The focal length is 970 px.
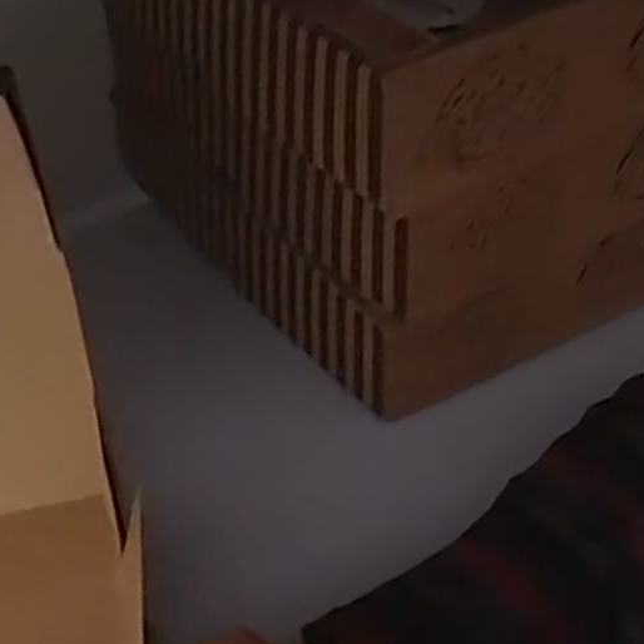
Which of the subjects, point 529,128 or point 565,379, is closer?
point 529,128

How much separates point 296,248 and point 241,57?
0.087 meters

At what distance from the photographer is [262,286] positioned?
19.79 inches

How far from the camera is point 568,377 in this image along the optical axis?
48.8 centimetres

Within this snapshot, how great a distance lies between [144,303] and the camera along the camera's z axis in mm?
492

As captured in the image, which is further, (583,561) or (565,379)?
(565,379)

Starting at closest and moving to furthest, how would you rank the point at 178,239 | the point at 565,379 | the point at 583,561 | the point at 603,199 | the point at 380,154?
the point at 583,561
the point at 380,154
the point at 603,199
the point at 565,379
the point at 178,239

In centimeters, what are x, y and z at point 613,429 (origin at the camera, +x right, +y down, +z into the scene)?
(10.1, 3.8, 35.1)

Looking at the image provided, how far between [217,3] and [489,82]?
0.128 metres

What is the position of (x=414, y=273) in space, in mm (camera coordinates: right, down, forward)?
(36, -19, 397)

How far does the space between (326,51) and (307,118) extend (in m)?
0.033

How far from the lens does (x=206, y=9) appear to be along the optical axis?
0.430 m

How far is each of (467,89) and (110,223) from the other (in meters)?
0.276

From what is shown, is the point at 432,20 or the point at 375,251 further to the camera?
the point at 375,251

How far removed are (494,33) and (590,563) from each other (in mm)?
183

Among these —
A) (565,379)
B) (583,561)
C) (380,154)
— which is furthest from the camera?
(565,379)

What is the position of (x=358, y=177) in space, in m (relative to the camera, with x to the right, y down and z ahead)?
(0.013, -0.054, 0.369)

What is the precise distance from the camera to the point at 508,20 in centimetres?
36.2

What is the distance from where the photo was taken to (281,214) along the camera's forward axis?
447mm

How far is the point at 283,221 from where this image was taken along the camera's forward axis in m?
0.446

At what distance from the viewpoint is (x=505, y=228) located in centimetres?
41.4

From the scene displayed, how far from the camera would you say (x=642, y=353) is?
50.3 cm

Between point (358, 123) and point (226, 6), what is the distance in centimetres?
10.3
